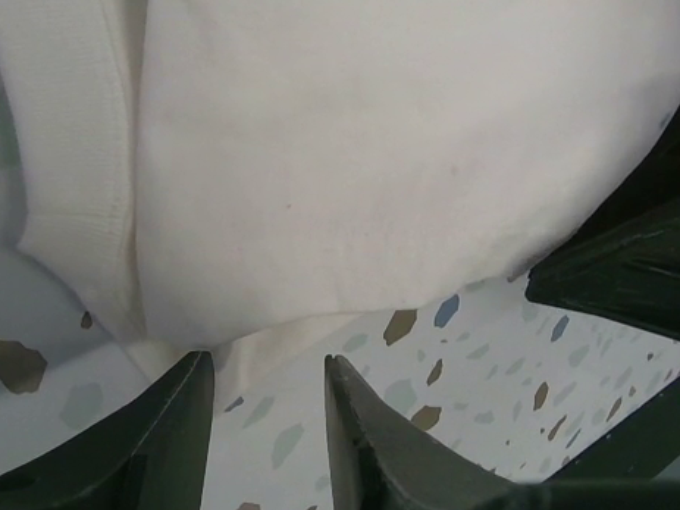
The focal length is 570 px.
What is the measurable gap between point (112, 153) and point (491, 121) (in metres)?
0.120

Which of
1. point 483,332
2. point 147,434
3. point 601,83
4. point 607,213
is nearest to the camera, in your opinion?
point 147,434

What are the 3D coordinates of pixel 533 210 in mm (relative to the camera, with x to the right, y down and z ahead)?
(69, -16, 211)

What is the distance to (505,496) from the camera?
3.5 centimetres

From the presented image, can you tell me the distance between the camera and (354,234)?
0.566 ft

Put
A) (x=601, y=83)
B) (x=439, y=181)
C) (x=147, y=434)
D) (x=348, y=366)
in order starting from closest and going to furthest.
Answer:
(x=147, y=434) < (x=348, y=366) < (x=439, y=181) < (x=601, y=83)

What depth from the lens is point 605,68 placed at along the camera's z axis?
0.217 m

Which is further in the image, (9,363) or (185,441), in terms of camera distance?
(9,363)

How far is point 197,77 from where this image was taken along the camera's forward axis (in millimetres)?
133

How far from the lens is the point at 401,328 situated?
0.231m

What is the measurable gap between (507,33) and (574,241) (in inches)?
3.68

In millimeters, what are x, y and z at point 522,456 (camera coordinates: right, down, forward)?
(110, 122, 350)

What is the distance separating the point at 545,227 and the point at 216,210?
0.133 meters

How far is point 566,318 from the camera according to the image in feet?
1.025

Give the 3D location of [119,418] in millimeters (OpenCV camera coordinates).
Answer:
(-38, 28, 95)

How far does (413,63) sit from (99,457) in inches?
5.32

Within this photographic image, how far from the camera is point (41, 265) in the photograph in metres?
0.136

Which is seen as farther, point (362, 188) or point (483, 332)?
point (483, 332)

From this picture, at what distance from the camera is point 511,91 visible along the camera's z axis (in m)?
0.194

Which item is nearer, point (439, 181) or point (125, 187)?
point (125, 187)

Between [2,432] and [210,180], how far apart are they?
0.089 m

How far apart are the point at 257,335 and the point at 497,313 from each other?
0.137 metres

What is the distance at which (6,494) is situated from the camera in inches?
2.36
